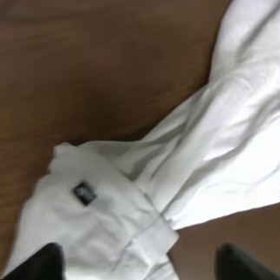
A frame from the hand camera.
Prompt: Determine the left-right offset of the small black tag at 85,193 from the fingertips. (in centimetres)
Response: left 4.1 centimetres

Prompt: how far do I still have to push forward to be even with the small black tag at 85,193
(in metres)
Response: approx. 0.109 metres

